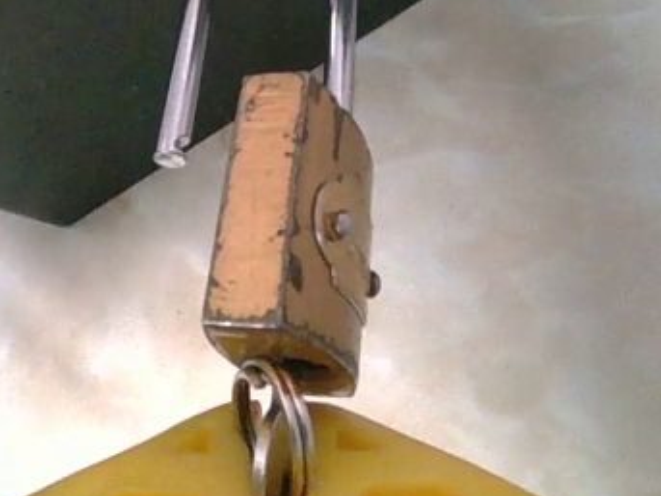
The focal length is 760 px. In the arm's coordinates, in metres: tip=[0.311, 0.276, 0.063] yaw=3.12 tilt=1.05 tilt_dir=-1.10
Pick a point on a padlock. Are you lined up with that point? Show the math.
Padlock: pixel (290, 286)
Spot straight below the gripper: (453, 459)
Error right in the image ≈ 0.020 m, after correcting for the viewing angle (in raw pixels, the point is left of the landing spot)
Error up in the image ≈ 0.012 m
Image right, in the arm's axes = (cos(yaw), sin(yaw)) = (cos(3.12), sin(3.12)) = (-1.000, 0.022)
Image up, in the arm's axes = (-sin(yaw), cos(yaw)) = (-0.022, -1.000)
Move = error right * image right + error up * image up = 0.020 * (-1.000, 0.022) + 0.012 * (-0.022, -1.000) = (-0.020, -0.012) m
Goal = tip + move = (0.311, 0.276) + (-0.020, -0.012) = (0.291, 0.264) m
Distance to move = sqrt((-0.020)^2 + (-0.012)^2) = 0.023 m
Lined up (within 0.02 m)? 0.023 >= 0.02, so no
